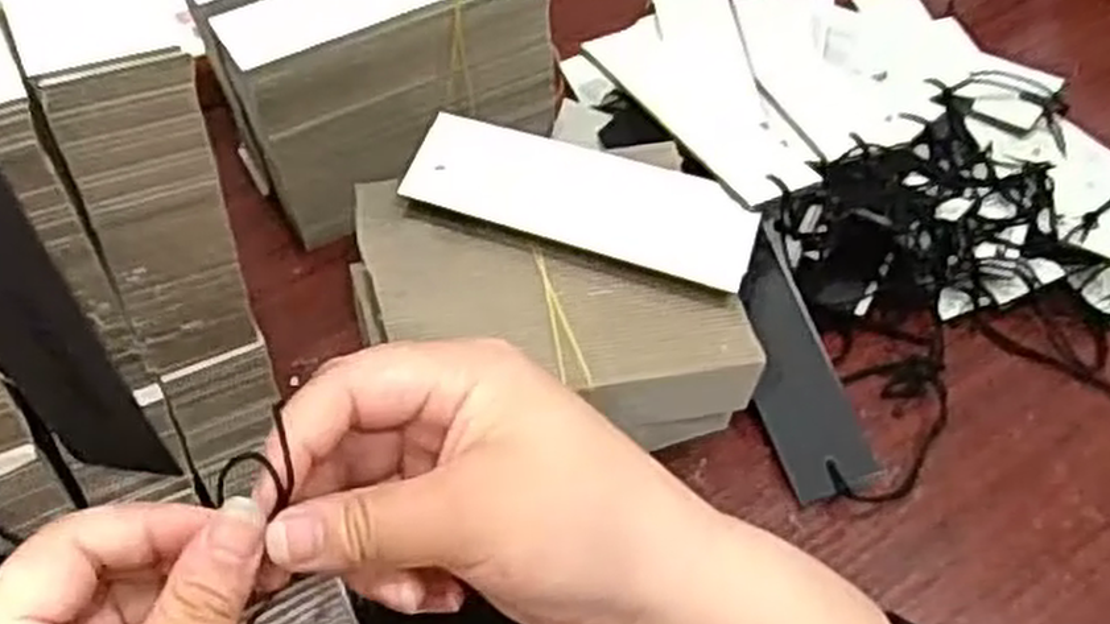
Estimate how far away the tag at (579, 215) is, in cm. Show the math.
Edges: (416, 150), (754, 248)
Real size ≈ 13.1 cm
Size in pixels = √((754 - 416)² + (248 - 150)²) = 352 px
Focal length ≈ 1050 px
Distance from the camera = focal length · real size / size in pixels = 1050 · 13.1 / 352 = 39.1 cm
